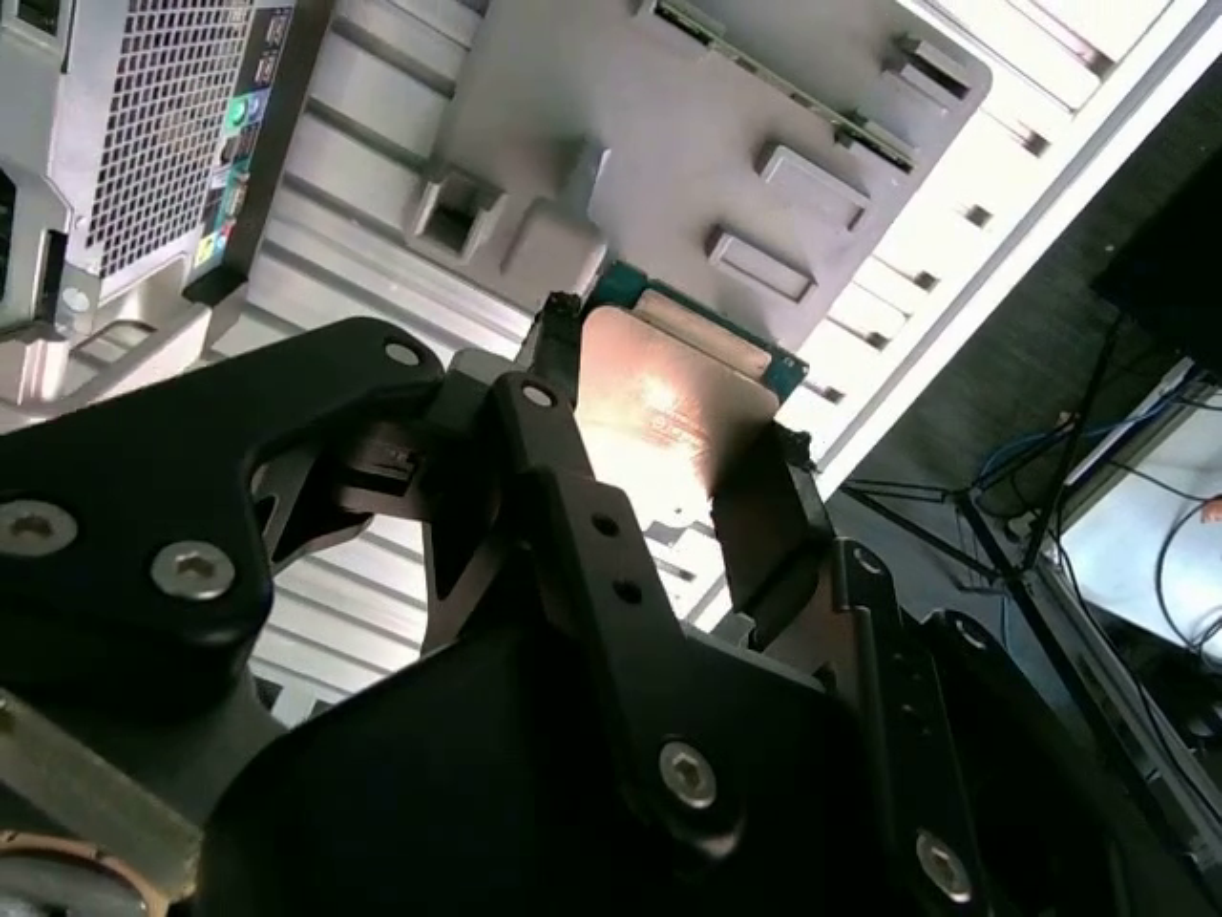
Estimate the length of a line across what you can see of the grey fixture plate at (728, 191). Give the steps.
Physical span ≈ 22.9 cm
Edges: (448, 118), (917, 185)
Apparent span = √((917 - 448)² + (185 - 118)²) = 474 px
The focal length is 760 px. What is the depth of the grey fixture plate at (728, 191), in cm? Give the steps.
Distance from the camera = focal length · physical span / apparent span = 760 · 22.9 / 474 = 36.7 cm
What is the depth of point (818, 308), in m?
0.40
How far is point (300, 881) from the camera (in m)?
0.05
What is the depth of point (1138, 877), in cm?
7.9
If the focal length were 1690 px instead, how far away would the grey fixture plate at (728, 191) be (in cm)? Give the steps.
Distance from the camera = focal length · physical span / apparent span = 1690 · 22.9 / 474 = 81.6 cm
